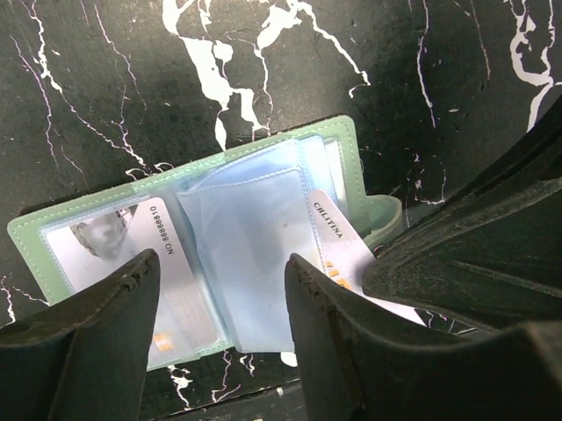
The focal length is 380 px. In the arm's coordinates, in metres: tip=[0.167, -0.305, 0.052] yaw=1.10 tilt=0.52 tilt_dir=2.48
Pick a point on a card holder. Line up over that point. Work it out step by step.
Card holder: pixel (260, 175)
Where the gripper would land: (216, 237)
Gap right in the image ~ 0.019 m
Gap up in the image ~ 0.027 m
Image right, in the arm's axes = (cos(yaw), sin(yaw)) = (cos(1.10), sin(1.10)) = (0.454, 0.891)
Image up, in the arm's axes = (-sin(yaw), cos(yaw)) = (-0.891, 0.454)
Move = gap right * image right + gap up * image up = 0.019 * (0.454, 0.891) + 0.027 * (-0.891, 0.454) = (-0.015, 0.029) m
Goal = tip + move = (0.167, -0.305) + (-0.015, 0.029) = (0.152, -0.276) m
Length of the move = sqrt((-0.015)**2 + 0.029**2) = 0.033 m
Already lined up (within 0.02 m)? 0.033 >= 0.02, so no
